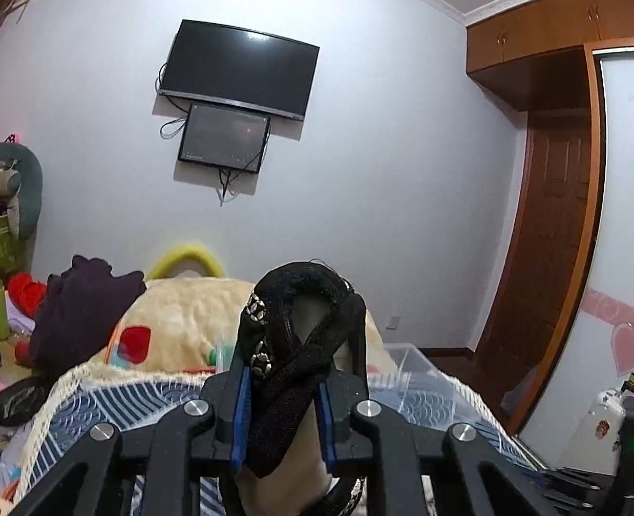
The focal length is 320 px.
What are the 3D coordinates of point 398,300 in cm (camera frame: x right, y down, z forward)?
(52.2, 26.7, 194.8)

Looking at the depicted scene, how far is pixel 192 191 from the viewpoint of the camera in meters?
1.42

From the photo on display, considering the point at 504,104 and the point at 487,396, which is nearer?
the point at 487,396

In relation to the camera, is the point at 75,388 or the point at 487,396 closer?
the point at 75,388

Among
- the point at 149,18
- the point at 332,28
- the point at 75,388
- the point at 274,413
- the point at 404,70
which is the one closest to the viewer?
the point at 274,413

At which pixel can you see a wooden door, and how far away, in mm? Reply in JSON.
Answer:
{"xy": [540, 266], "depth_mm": 1747}

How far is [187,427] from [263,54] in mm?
1620

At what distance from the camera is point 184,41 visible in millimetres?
1158

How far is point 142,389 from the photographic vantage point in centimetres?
30.4

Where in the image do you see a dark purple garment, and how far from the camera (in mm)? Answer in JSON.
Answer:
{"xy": [79, 312], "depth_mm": 554}

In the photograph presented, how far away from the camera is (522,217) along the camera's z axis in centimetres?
195.4

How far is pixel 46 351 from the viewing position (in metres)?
0.46

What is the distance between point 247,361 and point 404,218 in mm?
1819

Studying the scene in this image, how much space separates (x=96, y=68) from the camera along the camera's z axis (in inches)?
42.66

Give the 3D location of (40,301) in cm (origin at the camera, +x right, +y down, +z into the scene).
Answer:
(-82.4, 12.4, 66.7)

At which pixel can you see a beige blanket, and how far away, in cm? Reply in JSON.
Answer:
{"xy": [182, 317], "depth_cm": 67.4}

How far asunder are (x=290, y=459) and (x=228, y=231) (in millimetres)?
1511

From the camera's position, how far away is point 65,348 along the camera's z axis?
19.22 inches

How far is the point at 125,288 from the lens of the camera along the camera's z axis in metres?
0.71

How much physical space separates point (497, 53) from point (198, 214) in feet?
6.72
